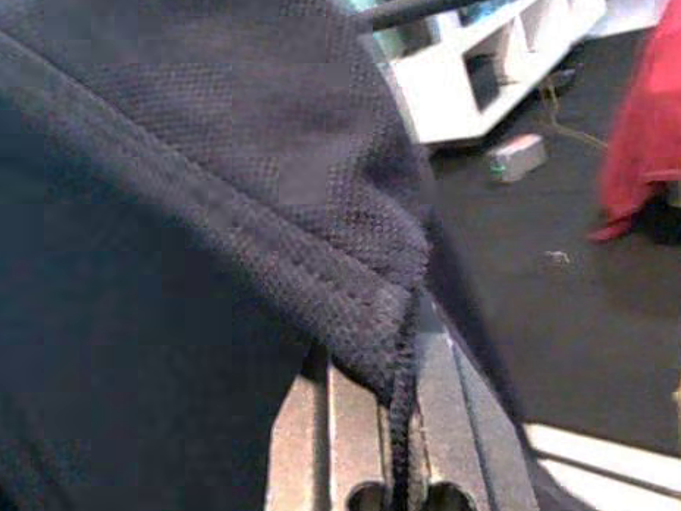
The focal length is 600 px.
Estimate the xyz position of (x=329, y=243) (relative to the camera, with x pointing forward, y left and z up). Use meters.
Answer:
(0.076, 0.001, 0.002)

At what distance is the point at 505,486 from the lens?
64mm

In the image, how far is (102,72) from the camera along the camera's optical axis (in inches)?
3.59

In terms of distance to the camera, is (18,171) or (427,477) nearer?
(427,477)

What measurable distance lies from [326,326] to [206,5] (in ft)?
0.178

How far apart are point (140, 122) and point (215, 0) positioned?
0.073 feet

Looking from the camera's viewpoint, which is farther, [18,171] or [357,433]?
[18,171]

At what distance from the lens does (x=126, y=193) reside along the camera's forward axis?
0.314 ft

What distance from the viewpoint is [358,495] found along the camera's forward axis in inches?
2.49

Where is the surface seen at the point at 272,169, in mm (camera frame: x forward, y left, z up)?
(82, 9, 12)

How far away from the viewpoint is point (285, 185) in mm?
80

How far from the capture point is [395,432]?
69 mm

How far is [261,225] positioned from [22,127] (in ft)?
0.173

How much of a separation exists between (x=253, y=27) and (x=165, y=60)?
15 millimetres

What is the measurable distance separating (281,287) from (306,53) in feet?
0.120

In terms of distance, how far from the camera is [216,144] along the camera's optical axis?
0.085 meters

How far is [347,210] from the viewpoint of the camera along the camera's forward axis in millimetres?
78

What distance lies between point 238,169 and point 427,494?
0.048 meters

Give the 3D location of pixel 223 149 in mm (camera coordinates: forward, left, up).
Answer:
(85, 17, 15)

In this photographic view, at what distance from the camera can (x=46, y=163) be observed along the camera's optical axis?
0.341 ft

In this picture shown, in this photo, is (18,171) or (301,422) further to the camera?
(18,171)
